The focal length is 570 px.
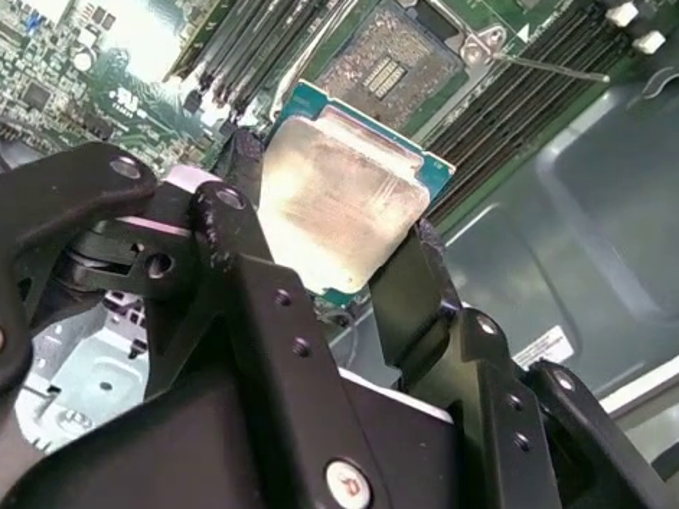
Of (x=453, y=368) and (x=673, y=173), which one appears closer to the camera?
(x=453, y=368)

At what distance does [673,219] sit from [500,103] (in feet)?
0.32

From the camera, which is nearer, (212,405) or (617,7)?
(212,405)

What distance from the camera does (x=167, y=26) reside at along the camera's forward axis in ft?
0.84

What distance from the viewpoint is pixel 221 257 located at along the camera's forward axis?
92mm

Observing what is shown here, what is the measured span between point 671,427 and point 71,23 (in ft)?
1.28

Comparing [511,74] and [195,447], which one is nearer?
[195,447]

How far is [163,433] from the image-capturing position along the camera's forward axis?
64 mm

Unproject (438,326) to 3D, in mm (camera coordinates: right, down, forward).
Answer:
(21, 15, 126)

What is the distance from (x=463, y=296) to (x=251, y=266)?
0.22 meters

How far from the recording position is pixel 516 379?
0.10 m

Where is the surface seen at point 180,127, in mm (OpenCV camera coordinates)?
(-82, -65, 287)

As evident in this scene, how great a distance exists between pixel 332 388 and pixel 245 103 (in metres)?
0.23

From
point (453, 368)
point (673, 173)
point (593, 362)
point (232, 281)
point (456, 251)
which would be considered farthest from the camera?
point (456, 251)

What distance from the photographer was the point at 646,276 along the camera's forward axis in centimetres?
22.3

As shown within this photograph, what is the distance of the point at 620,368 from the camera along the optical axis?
0.672 ft

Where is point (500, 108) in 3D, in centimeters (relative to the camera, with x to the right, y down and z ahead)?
(7.9, -7.2, 28.8)

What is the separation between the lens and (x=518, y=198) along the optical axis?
30.4 cm

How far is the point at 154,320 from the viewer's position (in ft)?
0.35

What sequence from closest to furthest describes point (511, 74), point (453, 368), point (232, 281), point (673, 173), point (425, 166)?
point (232, 281)
point (453, 368)
point (425, 166)
point (673, 173)
point (511, 74)

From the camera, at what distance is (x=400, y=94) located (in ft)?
0.92

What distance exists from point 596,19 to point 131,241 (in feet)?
0.81

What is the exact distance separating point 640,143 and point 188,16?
211 millimetres
